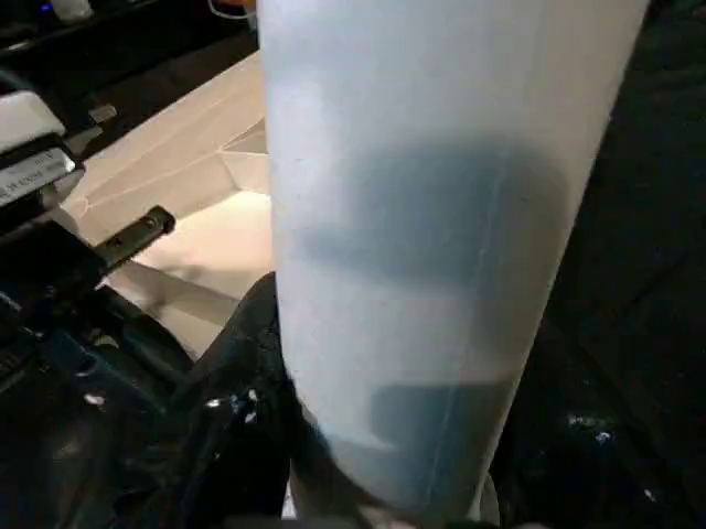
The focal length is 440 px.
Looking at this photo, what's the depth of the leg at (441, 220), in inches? About 1.9 inches
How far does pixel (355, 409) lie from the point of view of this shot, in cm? About 6.4 centimetres
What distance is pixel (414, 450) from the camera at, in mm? About 67 millimetres
